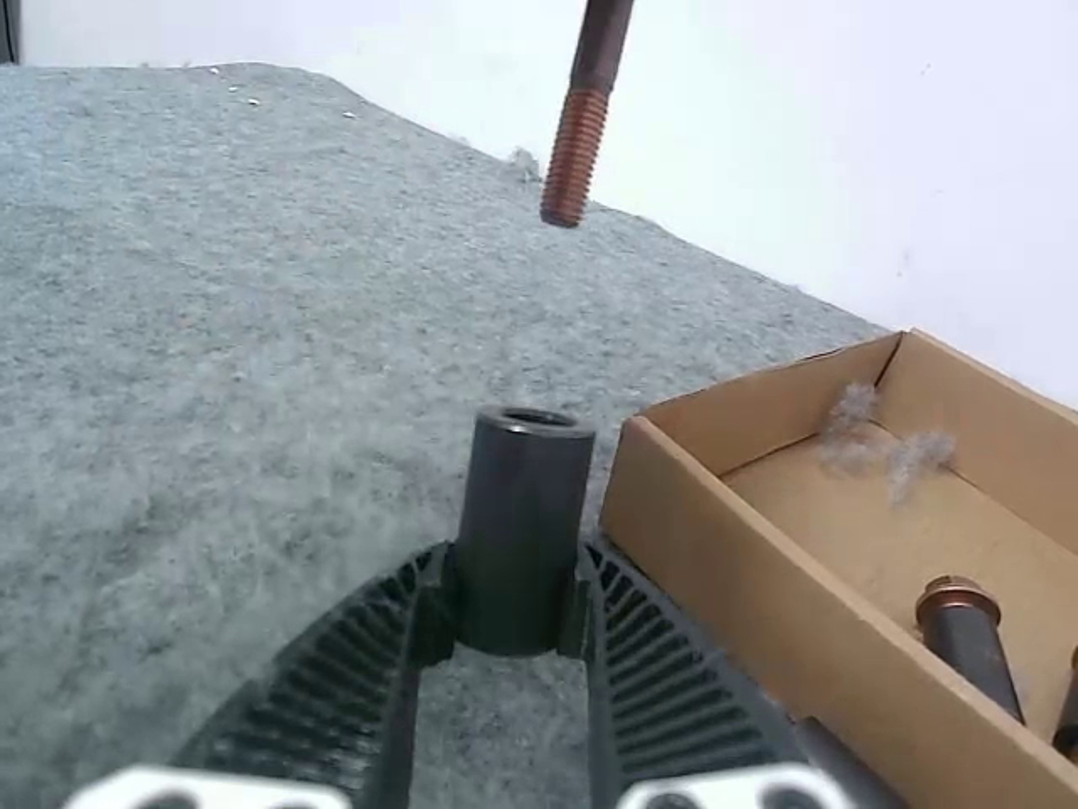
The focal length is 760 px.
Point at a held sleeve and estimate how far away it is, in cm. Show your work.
Location: (519, 514)
Edges: (500, 654), (537, 410)
Size in the image = √((537 - 500)² + (654 - 410)²) = 247 px
Actual size ≈ 4.0 cm
Distance = focal length · actual size / size in the image = 760 · 4.0 / 247 = 12.3 cm
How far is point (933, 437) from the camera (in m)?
0.287
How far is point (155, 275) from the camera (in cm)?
29.7
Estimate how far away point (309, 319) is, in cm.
29.6
